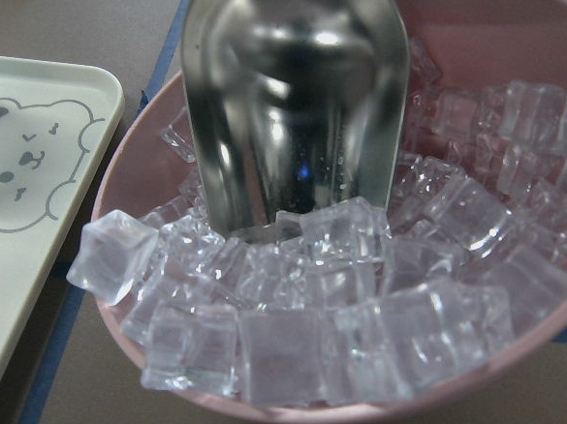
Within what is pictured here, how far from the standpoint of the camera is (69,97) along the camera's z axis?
12.46 inches

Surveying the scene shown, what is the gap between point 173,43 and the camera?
347 millimetres

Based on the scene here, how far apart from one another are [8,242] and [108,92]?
0.12 metres

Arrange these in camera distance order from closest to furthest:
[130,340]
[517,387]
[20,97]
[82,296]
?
[130,340]
[517,387]
[82,296]
[20,97]

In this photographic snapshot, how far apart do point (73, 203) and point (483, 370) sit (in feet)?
0.75

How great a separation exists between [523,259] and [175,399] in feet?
0.55

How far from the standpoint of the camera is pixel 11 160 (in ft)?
0.95

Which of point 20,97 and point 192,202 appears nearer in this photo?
point 192,202

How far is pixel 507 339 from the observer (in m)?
0.14

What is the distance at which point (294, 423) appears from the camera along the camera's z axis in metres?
0.13

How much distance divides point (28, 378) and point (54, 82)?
20.4 cm

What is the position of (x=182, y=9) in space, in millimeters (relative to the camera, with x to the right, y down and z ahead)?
(-82, -164, 367)

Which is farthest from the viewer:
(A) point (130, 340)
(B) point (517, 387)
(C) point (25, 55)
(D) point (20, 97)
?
(C) point (25, 55)

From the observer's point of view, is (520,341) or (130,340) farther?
(130,340)

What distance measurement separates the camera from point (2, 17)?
1.192 ft

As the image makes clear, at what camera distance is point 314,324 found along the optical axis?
147 millimetres

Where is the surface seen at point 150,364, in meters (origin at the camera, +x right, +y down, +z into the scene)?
(-0.041, 0.048, 0.141)

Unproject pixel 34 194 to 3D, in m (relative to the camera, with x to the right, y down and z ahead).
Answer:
(-0.152, -0.011, 0.277)

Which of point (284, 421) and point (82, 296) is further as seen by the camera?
point (82, 296)

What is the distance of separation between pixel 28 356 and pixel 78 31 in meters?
0.25

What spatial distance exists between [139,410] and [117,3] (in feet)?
1.03

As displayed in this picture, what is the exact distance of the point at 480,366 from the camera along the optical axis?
13.3 cm

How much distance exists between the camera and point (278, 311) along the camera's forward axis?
152mm
